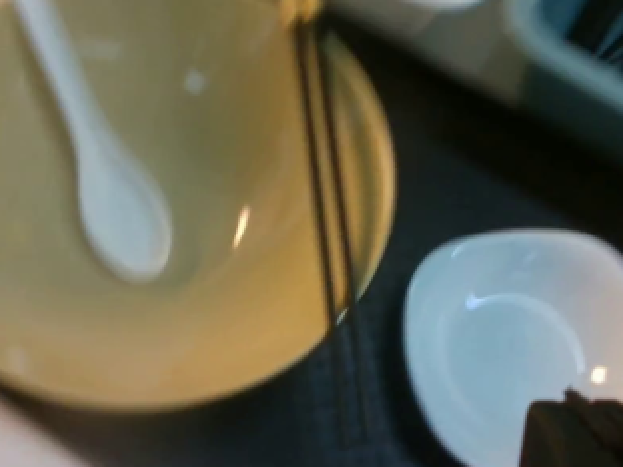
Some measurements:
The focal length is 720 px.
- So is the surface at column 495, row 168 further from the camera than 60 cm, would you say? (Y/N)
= N
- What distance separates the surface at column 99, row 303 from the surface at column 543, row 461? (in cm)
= 30.8
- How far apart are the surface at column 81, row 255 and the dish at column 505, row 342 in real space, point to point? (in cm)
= 23.0
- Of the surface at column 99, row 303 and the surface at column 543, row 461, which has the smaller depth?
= surface at column 543, row 461
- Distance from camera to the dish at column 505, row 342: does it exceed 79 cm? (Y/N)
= N
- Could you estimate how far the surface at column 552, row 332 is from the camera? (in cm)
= 38.8
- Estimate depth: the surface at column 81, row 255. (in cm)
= 38.2
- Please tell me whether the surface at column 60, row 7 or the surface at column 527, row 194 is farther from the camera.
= surface at column 527, row 194
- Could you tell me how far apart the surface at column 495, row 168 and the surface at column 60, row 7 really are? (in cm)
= 25.0
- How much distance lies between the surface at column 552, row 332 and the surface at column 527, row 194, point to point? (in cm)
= 8.4
